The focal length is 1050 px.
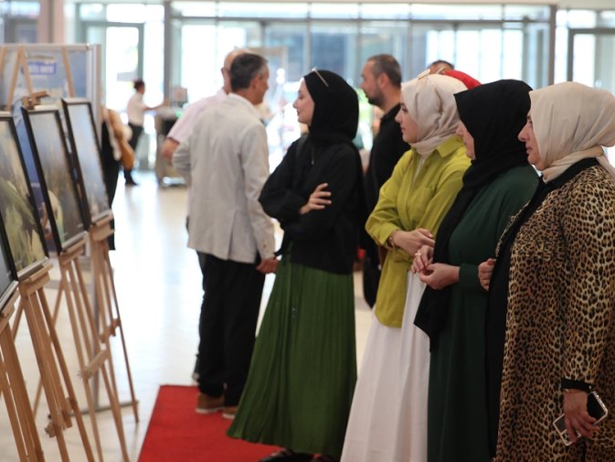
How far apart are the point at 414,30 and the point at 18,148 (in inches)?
754

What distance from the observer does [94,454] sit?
463 centimetres

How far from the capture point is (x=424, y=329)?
3.41 metres

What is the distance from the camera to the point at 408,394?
365 cm

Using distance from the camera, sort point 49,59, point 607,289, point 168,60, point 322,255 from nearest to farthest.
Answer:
point 607,289 → point 322,255 → point 49,59 → point 168,60

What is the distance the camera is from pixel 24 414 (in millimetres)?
3075

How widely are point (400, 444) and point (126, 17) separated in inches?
820

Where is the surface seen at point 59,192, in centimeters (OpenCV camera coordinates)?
(-96, -15, 404)

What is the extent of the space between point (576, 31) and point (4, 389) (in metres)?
22.5

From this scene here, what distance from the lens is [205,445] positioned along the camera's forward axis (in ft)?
15.6

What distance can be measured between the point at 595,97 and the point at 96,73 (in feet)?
12.6

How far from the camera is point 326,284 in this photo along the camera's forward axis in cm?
430

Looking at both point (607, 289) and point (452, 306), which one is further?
point (452, 306)

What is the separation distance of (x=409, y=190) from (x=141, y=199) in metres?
13.2

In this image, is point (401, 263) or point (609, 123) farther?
point (401, 263)

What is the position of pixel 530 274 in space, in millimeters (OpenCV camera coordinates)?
(561, 110, 2655)

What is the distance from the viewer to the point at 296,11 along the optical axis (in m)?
21.4

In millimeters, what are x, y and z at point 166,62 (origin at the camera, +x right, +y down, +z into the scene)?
(-2834, -3385, 21131)

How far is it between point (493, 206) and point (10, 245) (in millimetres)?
1437

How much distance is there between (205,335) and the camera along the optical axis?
5.20m

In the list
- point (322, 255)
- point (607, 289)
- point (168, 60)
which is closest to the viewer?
point (607, 289)

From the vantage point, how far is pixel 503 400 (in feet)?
9.01

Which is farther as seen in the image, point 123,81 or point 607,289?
point 123,81
